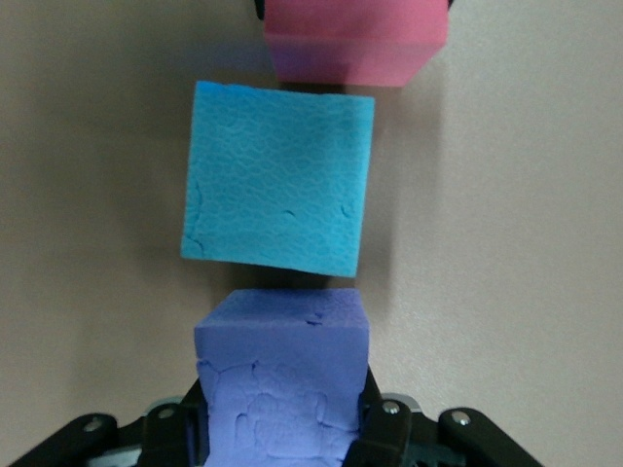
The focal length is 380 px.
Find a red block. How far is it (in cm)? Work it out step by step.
Location: (351, 39)
Edges: (269, 43), (444, 43)
Apparent size = 444 - 269 = 175 px
Physical size ~ 6.0 cm
Distance from the camera = focal length * physical size / apparent size = 380 * 6.0 / 175 = 13.0 cm
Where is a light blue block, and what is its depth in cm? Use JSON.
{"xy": [277, 175], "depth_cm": 12.2}
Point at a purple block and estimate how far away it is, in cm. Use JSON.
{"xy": [283, 379], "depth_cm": 12.0}
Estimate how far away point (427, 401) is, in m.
0.187
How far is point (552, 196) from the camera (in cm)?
17.8
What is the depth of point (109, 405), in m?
0.195
